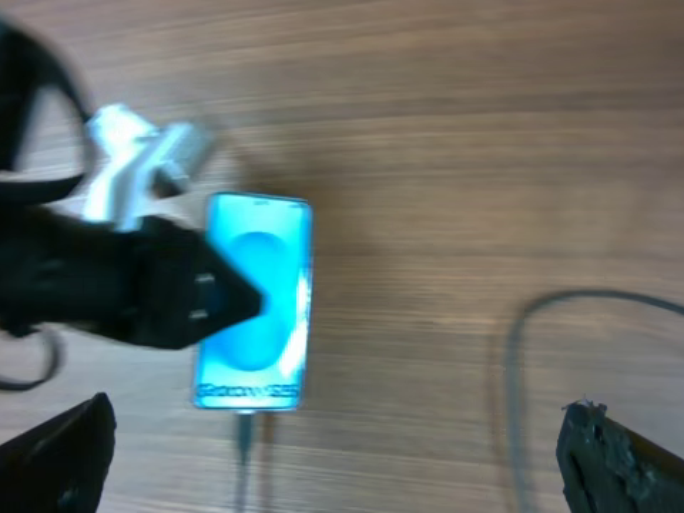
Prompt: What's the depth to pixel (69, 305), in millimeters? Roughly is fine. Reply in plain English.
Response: The range from the camera to pixel (69, 305) is 215 mm.

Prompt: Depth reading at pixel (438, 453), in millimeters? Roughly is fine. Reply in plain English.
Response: Pixel (438, 453) sits 302 mm from the camera.

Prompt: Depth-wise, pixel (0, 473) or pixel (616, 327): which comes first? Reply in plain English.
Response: Of pixel (0, 473) and pixel (616, 327), the one in front from the camera's view is pixel (0, 473).

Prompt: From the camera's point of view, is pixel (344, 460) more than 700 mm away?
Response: No.

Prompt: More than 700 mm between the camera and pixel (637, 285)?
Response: No.

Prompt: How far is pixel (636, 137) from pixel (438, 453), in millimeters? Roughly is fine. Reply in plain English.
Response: Measured point to point, pixel (636, 137) and pixel (438, 453) are 246 mm apart.

